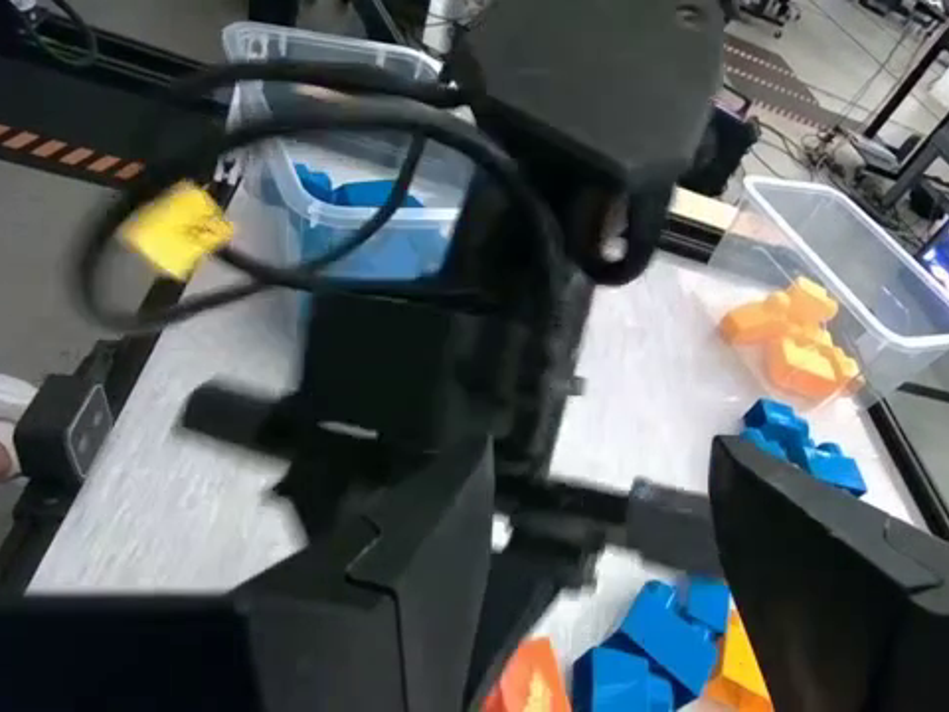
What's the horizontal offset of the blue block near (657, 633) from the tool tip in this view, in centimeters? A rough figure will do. 6 right
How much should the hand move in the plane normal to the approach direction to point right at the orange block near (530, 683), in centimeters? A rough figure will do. 2 left, 25 down
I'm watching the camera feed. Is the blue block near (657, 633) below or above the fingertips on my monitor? below
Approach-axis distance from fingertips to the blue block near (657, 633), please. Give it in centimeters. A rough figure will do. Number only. 23
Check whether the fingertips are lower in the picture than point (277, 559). no
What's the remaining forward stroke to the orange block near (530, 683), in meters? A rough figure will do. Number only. 0.18
